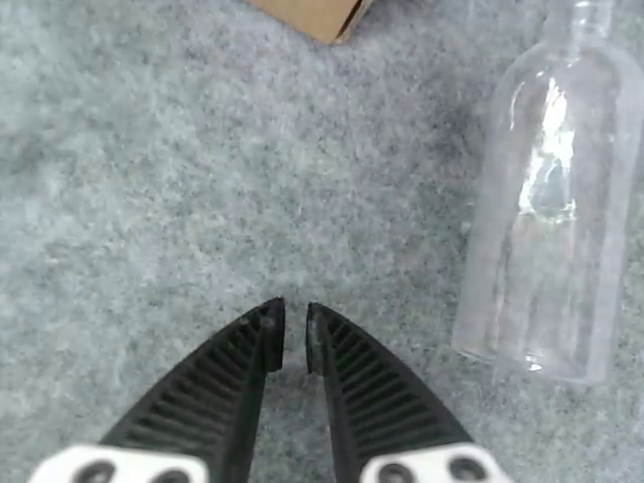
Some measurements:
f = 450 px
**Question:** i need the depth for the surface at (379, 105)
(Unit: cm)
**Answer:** 14.9 cm

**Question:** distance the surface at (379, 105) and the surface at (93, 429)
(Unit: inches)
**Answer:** 5.1 in

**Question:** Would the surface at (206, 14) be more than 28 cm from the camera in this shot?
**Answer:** no

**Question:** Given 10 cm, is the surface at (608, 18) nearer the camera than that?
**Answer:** no

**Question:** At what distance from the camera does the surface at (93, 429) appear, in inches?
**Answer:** 5.0 in

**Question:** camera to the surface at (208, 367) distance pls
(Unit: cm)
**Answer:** 10.2 cm

